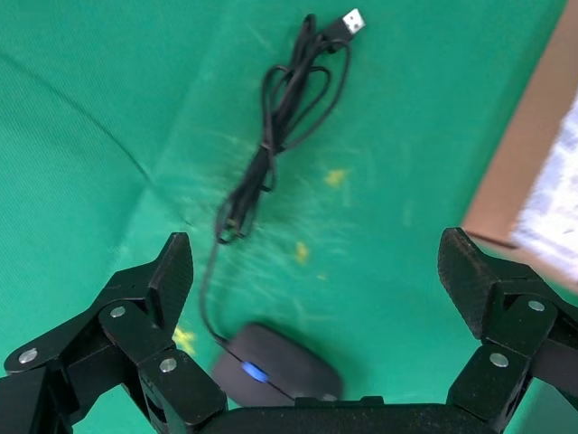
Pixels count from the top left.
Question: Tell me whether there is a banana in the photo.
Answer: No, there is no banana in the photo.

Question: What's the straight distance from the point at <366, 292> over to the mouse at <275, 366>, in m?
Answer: 0.090 metres

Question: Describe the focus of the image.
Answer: Slightly soft and blurry.

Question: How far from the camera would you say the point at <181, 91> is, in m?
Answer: 0.235 metres

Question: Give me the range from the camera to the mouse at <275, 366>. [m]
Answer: 0.289 metres

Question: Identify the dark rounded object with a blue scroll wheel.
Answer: It is a computer mouse.

